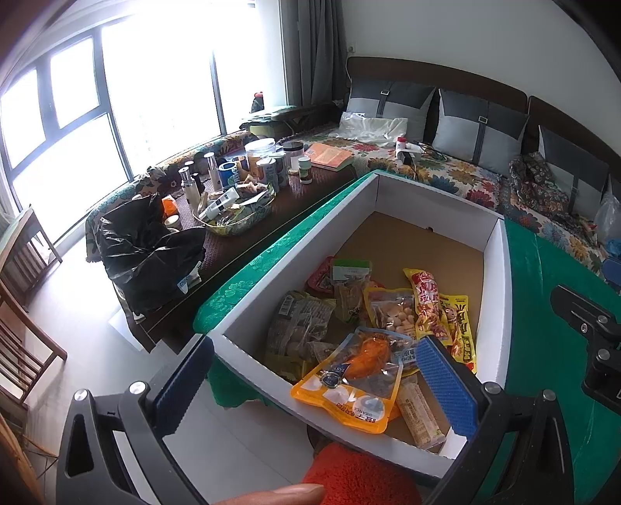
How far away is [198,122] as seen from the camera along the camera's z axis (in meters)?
2.422

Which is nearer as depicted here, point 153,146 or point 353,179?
point 353,179

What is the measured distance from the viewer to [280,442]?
82.4 centimetres

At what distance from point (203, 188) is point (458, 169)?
45.81 inches

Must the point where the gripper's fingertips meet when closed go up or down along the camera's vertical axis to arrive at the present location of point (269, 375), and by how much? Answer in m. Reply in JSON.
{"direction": "down", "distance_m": 0.069}

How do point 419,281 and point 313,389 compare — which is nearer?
point 313,389

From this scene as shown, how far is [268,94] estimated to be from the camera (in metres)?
1.485

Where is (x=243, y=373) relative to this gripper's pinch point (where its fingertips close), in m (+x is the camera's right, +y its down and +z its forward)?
(-0.069, 0.071, 0.081)

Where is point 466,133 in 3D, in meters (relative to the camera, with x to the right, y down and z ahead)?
(0.855, -0.748, 0.981)

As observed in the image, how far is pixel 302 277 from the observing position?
0.378 metres

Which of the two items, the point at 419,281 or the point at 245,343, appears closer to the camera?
the point at 245,343

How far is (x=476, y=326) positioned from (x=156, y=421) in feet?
1.408

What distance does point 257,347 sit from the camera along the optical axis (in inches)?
12.20

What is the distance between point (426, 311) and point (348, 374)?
175 mm

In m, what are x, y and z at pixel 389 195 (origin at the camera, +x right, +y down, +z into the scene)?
(0.177, -0.166, 0.522)

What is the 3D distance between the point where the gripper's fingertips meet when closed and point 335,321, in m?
0.221

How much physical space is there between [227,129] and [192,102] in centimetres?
67.8

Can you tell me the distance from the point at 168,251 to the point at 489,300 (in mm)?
596

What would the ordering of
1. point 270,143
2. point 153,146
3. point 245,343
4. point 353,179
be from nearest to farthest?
1. point 245,343
2. point 270,143
3. point 353,179
4. point 153,146

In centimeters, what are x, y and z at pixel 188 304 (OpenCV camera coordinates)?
(-31.3, 9.5, 53.3)

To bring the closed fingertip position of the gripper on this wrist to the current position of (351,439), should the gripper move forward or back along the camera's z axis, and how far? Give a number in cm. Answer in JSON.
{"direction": "forward", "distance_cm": 3.0}

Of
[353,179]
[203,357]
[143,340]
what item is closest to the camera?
[203,357]

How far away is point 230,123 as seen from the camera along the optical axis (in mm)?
2683

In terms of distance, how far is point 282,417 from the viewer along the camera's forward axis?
2.974ft

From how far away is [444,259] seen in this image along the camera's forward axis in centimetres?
44.3

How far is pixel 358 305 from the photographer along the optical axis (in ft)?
1.166

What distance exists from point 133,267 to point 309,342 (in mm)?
391
